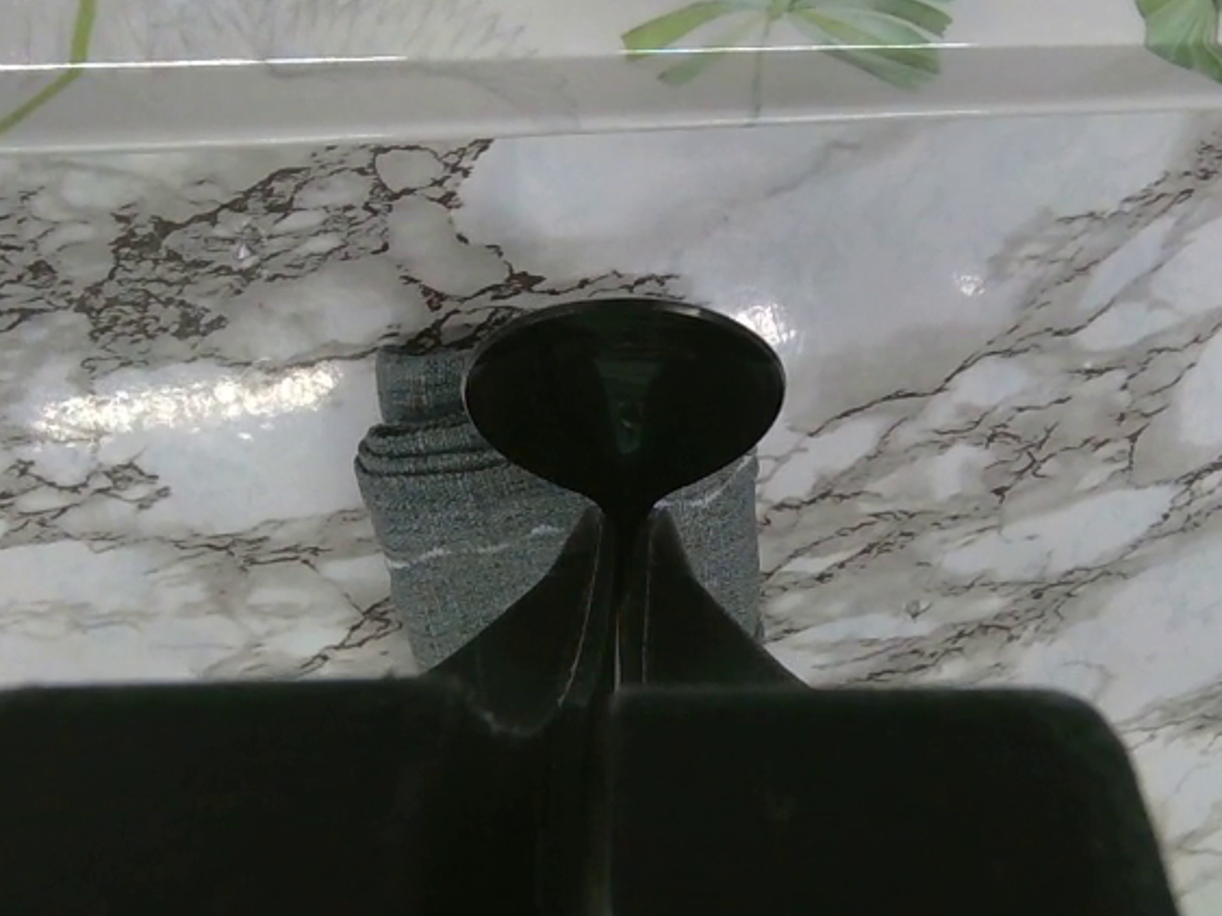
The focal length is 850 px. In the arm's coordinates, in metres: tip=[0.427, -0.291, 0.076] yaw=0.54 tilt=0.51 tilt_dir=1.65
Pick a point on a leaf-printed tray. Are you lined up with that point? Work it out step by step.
Leaf-printed tray: pixel (144, 20)
Going straight down, the gripper lands at: (590, 410)
Offset right in the image ≈ -0.074 m
Offset up in the image ≈ 0.083 m
Image right, in the arm's axes = (cos(yaw), sin(yaw)) = (cos(0.54), sin(0.54)) = (0.858, 0.514)
Image up, in the arm's axes = (-sin(yaw), cos(yaw)) = (-0.514, 0.858)
Move = offset right × image right + offset up × image up = -0.074 × (0.858, 0.514) + 0.083 × (-0.514, 0.858) = (-0.106, 0.033) m
Goal = tip + move = (0.427, -0.291) + (-0.106, 0.033) = (0.321, -0.258) m
Distance to move = √((-0.106)² + 0.033²) = 0.111 m
Lined up (within 0.02 m)? 0.111 ≥ 0.02, so no
